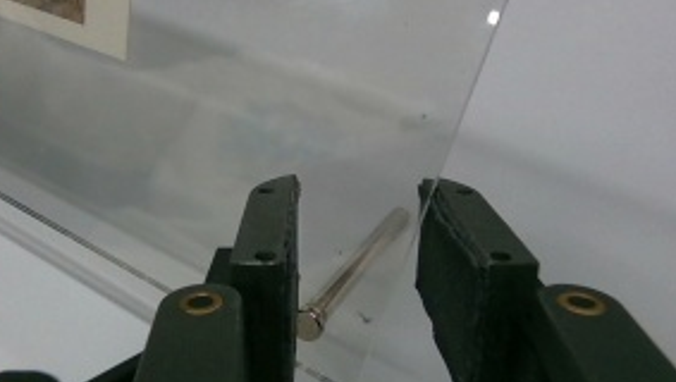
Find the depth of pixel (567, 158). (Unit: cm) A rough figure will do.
Around 19 centimeters.

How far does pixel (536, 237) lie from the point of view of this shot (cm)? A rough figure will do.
Around 17 centimeters.

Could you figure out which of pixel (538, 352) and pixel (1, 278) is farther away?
Pixel (1, 278).

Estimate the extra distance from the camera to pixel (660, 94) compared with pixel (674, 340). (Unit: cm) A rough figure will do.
Around 5 centimeters.

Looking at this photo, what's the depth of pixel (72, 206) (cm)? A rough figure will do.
Around 18 centimeters.

